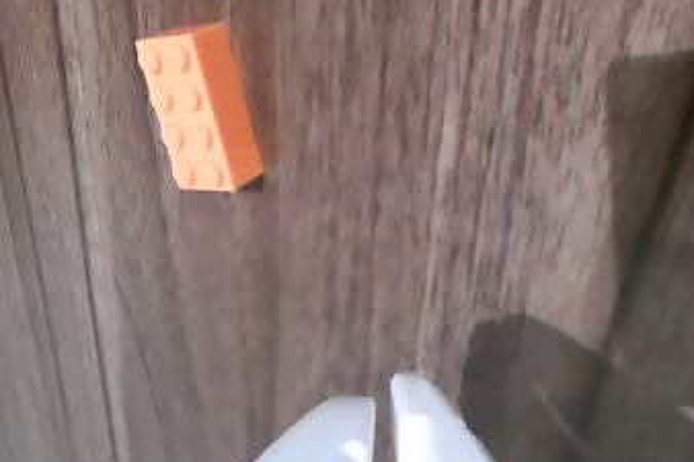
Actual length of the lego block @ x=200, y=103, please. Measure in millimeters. Roughly 34 millimeters.
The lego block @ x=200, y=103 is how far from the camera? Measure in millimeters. Roughly 146 millimeters.
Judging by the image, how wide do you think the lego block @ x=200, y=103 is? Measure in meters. Roughly 0.019 meters.
